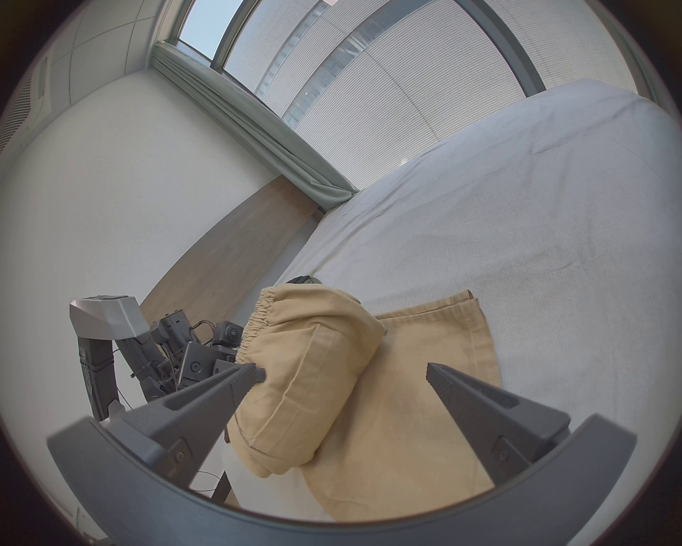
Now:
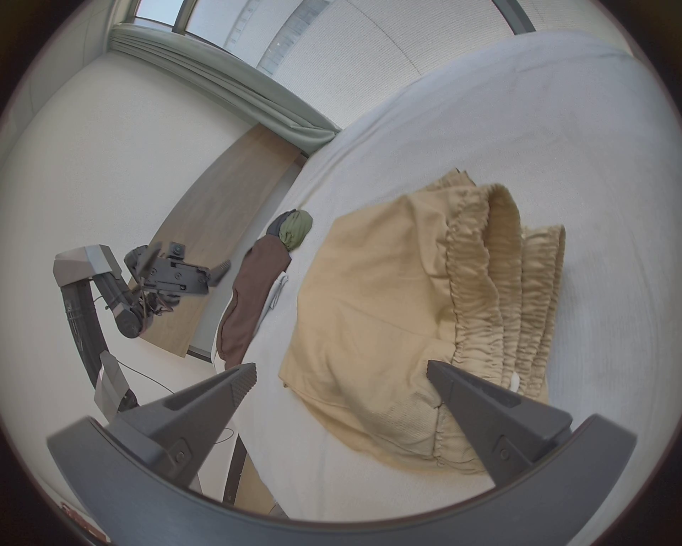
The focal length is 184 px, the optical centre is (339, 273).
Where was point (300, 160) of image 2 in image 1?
[317, 215]
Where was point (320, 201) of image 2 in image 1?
[333, 273]
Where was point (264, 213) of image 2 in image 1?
[278, 264]
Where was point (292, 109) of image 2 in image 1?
[313, 166]
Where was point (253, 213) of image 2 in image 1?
[267, 263]
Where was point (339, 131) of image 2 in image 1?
[356, 192]
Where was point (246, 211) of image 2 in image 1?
[260, 261]
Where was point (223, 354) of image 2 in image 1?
hidden
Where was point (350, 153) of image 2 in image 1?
[365, 224]
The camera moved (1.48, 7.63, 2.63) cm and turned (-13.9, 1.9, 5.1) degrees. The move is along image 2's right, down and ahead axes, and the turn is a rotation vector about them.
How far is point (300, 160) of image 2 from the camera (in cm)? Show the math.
Match in image 1: (317, 215)
Lens distortion: too large to triangulate
Estimated depth ≈ 119.9 cm
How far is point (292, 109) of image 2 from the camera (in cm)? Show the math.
Match in image 1: (313, 166)
Lens distortion: too large to triangulate
Estimated depth ≈ 89.0 cm
